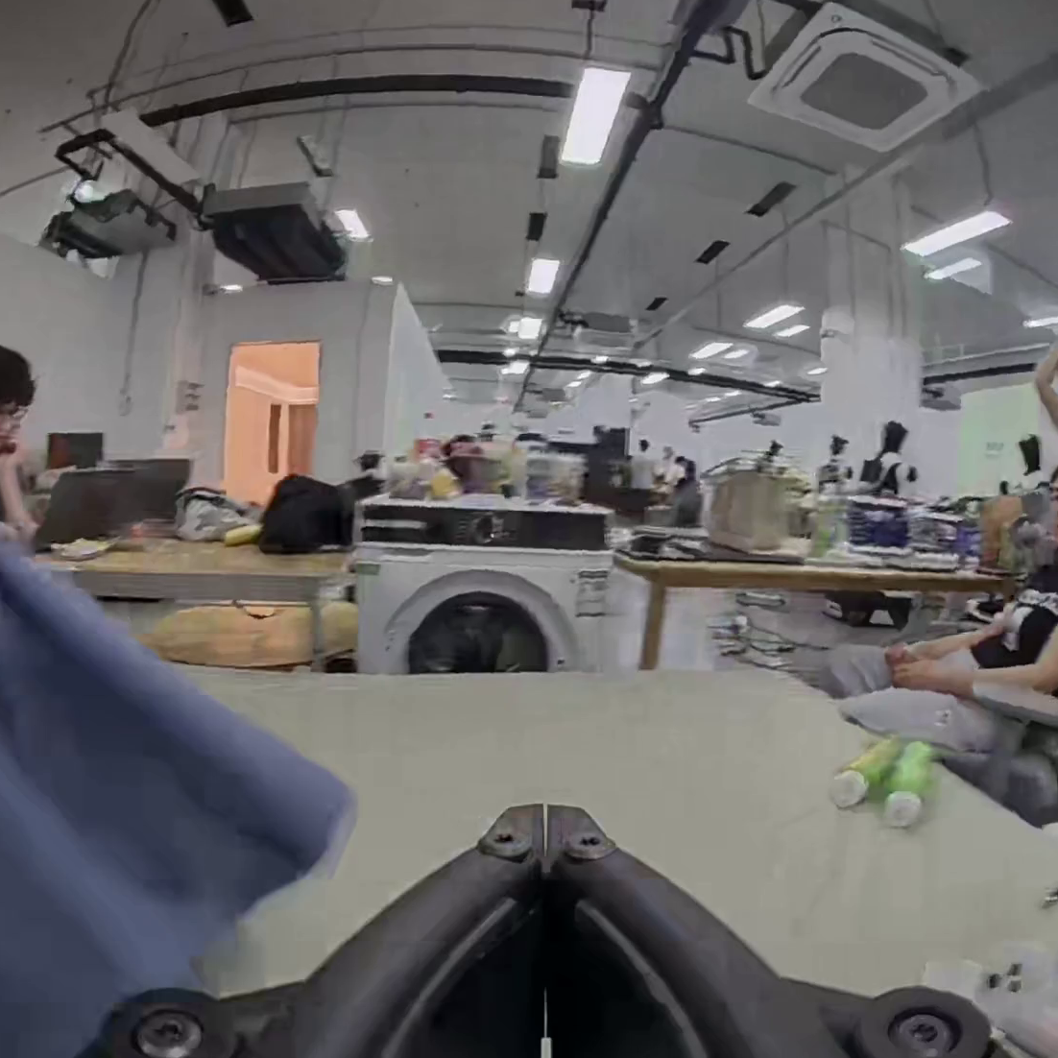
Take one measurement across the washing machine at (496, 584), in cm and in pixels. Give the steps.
Actual span ≈ 60.0 cm
Opposite edges: (356, 584), (608, 584)
Apparent span = 608 − 356 = 252 px
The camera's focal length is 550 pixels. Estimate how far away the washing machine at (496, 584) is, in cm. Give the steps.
Distance = focal length × actual span ÷ apparent span = 550 × 60.0 ÷ 252 = 131.0 cm
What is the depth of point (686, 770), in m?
0.635
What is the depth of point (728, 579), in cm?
126.3
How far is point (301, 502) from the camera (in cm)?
116.5
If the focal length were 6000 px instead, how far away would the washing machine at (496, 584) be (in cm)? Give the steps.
Distance = focal length × actual span ÷ apparent span = 6000 × 60.0 ÷ 252 = 1428.6 cm
